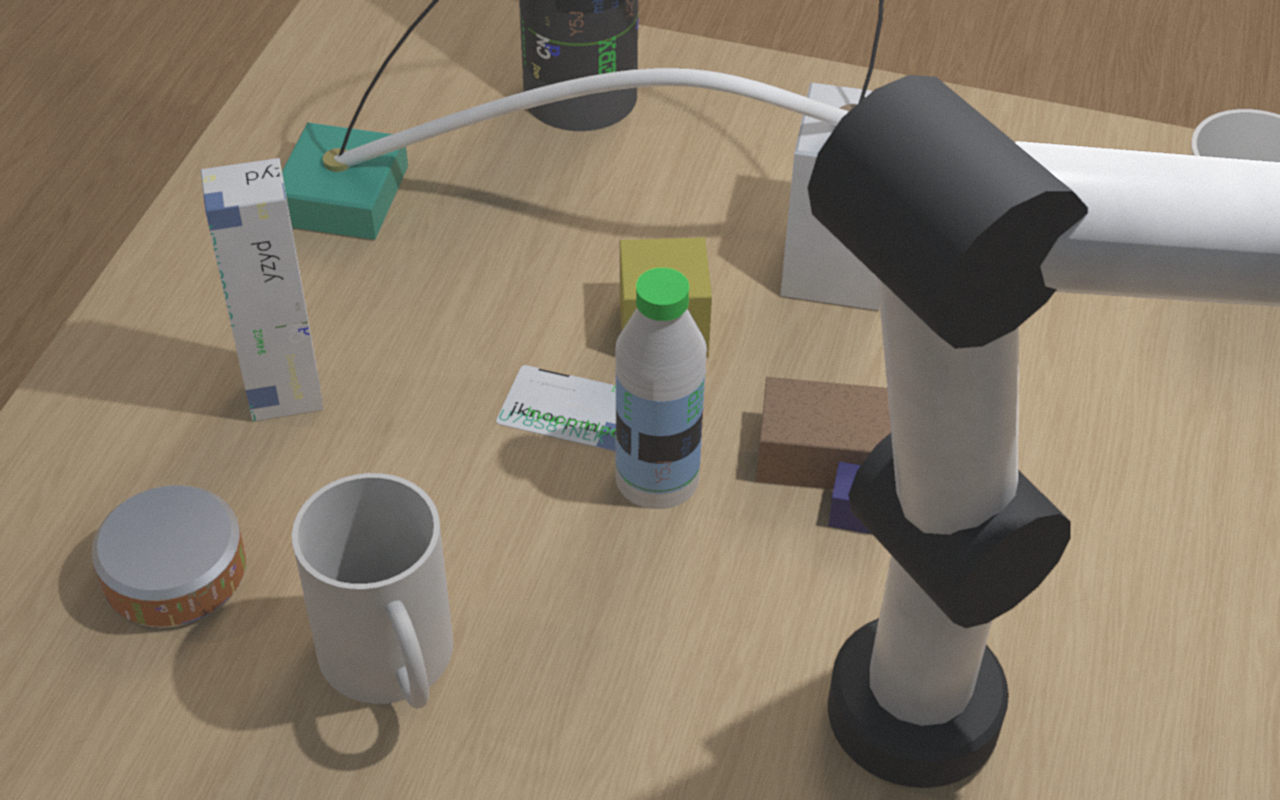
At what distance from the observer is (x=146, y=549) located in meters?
1.038

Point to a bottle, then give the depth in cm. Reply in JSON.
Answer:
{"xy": [659, 394], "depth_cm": 102.9}

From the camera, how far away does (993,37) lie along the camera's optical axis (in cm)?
259.8

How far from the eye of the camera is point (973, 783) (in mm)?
979

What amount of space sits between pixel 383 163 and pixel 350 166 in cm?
2.3

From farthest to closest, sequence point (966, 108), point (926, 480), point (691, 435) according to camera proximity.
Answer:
point (691, 435), point (926, 480), point (966, 108)

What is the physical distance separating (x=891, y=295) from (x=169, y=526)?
1.699 ft

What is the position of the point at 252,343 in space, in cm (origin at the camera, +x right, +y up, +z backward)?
(-23.9, 3.5, -110.1)

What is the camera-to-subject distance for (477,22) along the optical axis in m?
1.443

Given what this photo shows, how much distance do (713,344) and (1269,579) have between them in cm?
38.1

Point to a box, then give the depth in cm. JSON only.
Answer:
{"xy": [262, 287], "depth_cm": 107.0}

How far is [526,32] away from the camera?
4.302ft

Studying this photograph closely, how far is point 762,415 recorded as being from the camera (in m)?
1.106

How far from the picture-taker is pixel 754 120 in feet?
4.470

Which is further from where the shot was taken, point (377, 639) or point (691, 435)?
point (691, 435)

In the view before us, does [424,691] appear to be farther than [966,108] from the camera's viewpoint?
Yes

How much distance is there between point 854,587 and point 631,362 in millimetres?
194

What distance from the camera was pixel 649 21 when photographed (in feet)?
8.581

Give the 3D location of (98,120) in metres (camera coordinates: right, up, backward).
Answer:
(-0.742, 0.383, -2.450)
